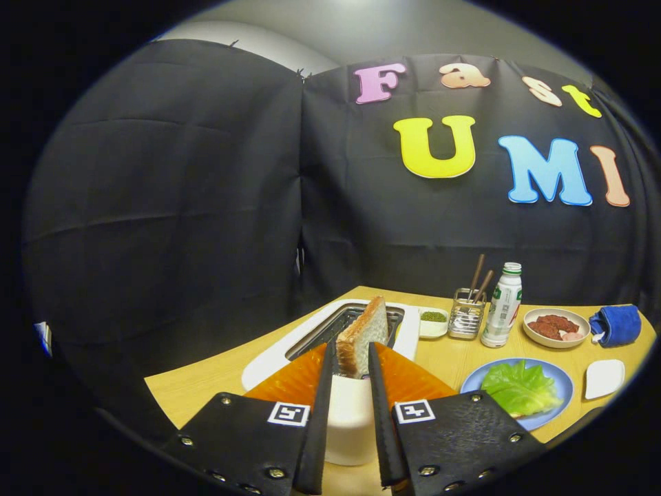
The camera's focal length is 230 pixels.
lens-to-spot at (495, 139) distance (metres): 0.56
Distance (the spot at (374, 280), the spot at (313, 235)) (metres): 0.35
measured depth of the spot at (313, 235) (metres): 1.00
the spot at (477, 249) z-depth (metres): 0.64
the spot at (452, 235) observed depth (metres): 0.69
